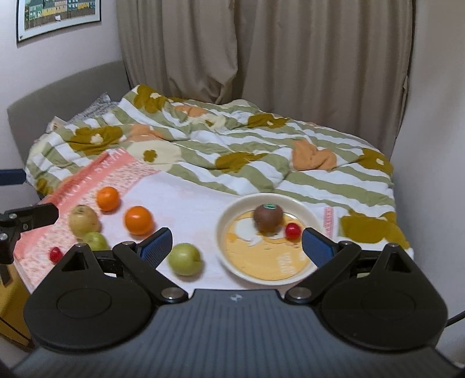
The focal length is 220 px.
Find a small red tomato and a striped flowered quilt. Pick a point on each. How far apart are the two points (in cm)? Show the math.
Small red tomato: at (293, 231), depth ≈ 37.0 cm
Striped flowered quilt: at (233, 147), depth ≈ 101.3 cm
Difference across the image ≈ 26.6 cm
Depth difference = 101.3 - 37.0 = 64.3 cm
Straight-line distance = sqrt(difference across the image^2 + depth difference^2) = sqrt(26.6^2 + 64.3^2) = 69.6 cm
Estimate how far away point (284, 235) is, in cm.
38.8
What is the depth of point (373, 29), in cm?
84.7
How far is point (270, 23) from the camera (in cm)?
109.3
